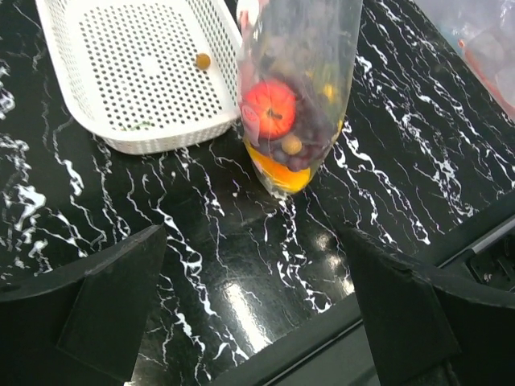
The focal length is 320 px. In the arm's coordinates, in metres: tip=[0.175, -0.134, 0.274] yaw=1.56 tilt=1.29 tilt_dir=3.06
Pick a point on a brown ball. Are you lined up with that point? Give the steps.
Brown ball: at (203, 60)
Spot straight below the gripper: (205, 295)
Gap right in the image ~ -0.033 m
Gap up in the image ~ 0.360 m
Image right, in the arm's axes = (cos(yaw), sin(yaw)) = (cos(1.56), sin(1.56)) = (0.011, 1.000)
Image up, in the arm's axes = (-sin(yaw), cos(yaw)) = (-1.000, 0.011)
Move = gap right * image right + gap up * image up = -0.033 * (0.011, 1.000) + 0.360 * (-1.000, 0.011) = (-0.360, -0.029) m
Goal = tip + move = (0.175, -0.134) + (-0.360, -0.029) = (-0.185, -0.163) m
Distance to move = sqrt((-0.360)**2 + (-0.029)**2) = 0.361 m
Lined up (within 0.02 m)? 0.361 >= 0.02, so no
